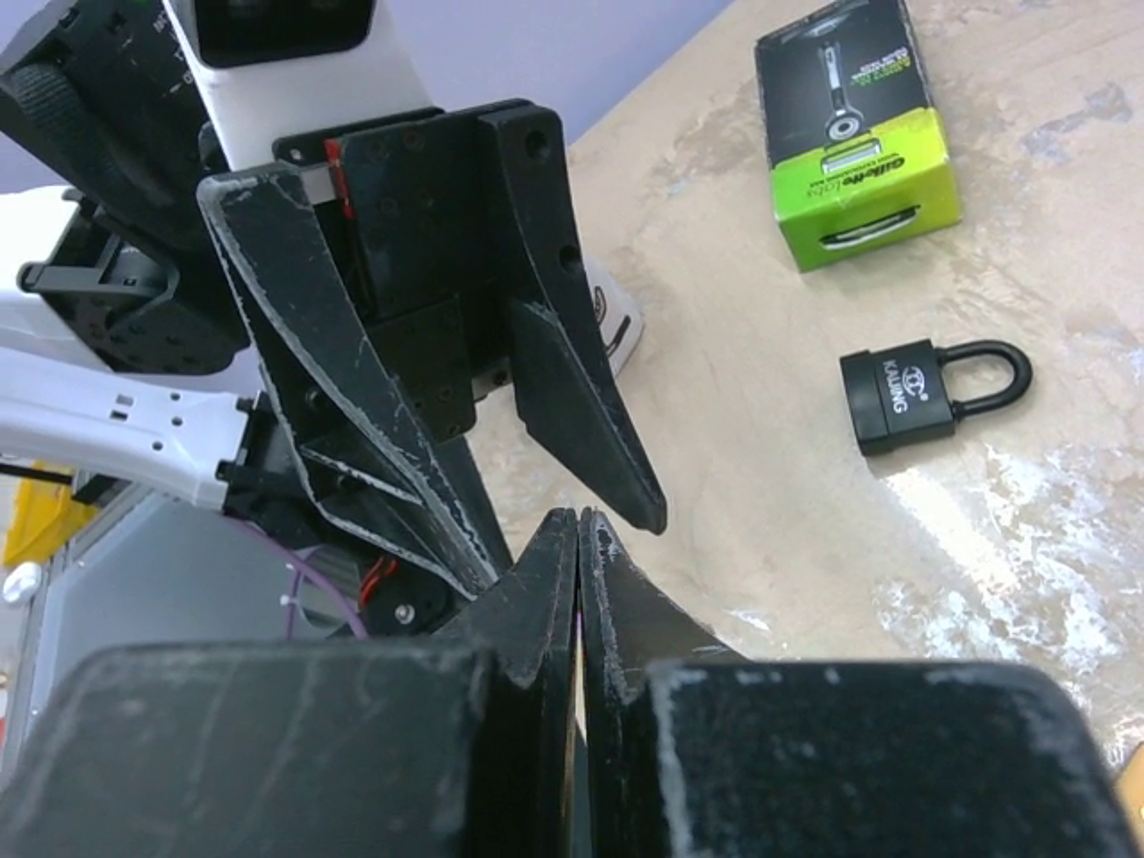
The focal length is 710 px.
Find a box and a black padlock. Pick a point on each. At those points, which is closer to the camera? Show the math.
Box: pixel (855, 138), depth ≈ 41.9 cm
Black padlock: pixel (896, 385), depth ≈ 36.5 cm
Depths: 36.5 < 41.9
Closer: black padlock
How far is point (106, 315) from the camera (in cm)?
27.1
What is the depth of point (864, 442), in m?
0.366
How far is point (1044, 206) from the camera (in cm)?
39.3
